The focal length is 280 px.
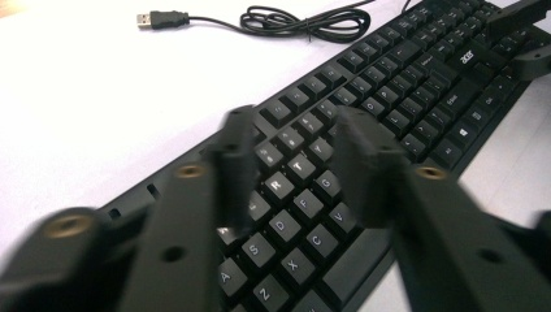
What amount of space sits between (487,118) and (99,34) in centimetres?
32.8

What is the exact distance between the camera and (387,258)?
0.503 feet

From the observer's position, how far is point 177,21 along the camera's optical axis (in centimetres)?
25.9

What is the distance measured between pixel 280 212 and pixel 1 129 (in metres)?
0.194

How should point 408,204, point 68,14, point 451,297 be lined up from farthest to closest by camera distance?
point 68,14, point 408,204, point 451,297

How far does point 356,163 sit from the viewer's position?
9.1cm

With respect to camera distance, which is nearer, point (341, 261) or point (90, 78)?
point (341, 261)

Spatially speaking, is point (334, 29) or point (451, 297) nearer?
point (451, 297)

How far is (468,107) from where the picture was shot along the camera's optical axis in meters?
0.221

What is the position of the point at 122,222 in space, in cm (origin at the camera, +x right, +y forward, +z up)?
(-3.8, 7.0, -1.7)

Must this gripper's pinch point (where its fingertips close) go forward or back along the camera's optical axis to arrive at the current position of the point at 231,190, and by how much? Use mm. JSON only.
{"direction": "back", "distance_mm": 21}

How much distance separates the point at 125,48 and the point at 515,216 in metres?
0.325

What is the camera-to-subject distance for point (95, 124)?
7.73 inches

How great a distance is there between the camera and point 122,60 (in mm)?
233

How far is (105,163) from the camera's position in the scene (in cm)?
18.1

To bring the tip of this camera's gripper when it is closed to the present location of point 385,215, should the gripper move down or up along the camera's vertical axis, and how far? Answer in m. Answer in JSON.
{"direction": "down", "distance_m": 0.023}

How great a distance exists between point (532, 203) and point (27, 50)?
40.1cm

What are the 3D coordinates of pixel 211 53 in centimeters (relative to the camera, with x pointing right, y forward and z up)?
(-5.7, 24.8, 9.0)

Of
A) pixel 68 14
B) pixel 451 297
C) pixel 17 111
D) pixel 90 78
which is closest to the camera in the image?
pixel 451 297

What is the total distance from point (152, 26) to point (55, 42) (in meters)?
0.080

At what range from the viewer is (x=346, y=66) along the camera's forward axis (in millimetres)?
227

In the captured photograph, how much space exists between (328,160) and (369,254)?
5.9 centimetres

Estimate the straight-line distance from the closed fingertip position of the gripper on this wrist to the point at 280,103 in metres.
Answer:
0.094

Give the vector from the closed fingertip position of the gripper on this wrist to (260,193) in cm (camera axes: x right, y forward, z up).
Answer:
(-1.3, 5.6, -2.6)

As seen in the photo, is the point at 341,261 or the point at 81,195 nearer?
the point at 341,261

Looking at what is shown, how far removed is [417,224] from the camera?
0.068 m

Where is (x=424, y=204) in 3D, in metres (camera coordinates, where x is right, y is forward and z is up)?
(0.035, 0.067, -0.012)
